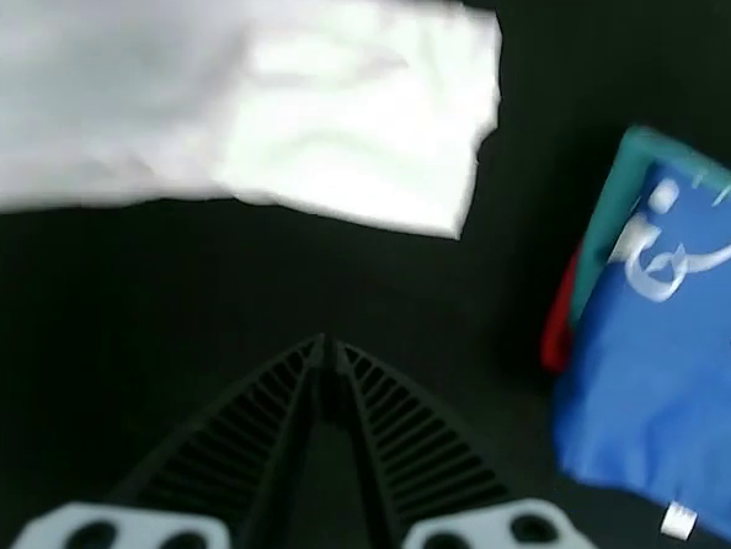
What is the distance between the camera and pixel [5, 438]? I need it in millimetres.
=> approx. 288mm
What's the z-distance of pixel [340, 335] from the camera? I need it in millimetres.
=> approx. 314mm
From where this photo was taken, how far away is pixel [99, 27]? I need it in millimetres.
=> approx. 308mm
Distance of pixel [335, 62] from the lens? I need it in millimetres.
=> approx. 326mm
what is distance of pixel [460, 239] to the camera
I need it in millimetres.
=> approx. 327mm
